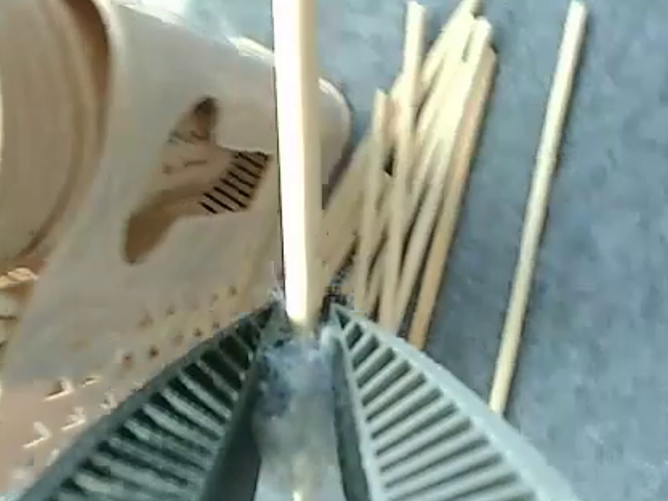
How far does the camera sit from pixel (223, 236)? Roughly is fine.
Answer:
approximately 0.24 metres
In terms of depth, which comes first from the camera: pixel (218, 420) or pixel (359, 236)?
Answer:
pixel (218, 420)
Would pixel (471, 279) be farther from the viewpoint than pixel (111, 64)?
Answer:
yes
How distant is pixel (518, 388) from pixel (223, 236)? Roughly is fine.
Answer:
approximately 0.13 metres
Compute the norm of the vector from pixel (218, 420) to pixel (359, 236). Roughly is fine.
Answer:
approximately 0.19 metres
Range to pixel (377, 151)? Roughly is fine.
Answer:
approximately 0.28 metres
